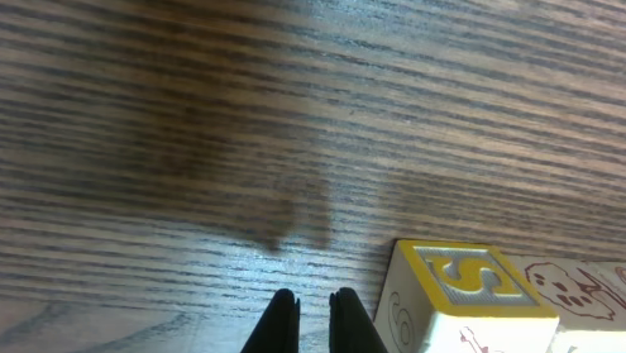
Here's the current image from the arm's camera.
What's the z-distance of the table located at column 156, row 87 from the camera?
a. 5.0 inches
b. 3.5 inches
b
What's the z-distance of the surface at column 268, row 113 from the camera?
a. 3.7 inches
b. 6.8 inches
a
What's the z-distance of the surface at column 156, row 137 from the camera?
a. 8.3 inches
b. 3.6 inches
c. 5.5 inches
b
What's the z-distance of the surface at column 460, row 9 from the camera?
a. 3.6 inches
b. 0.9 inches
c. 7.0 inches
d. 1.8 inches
a
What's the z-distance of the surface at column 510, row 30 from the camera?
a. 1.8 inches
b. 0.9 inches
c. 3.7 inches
c
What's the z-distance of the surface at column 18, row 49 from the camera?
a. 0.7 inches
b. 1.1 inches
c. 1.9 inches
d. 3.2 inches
d
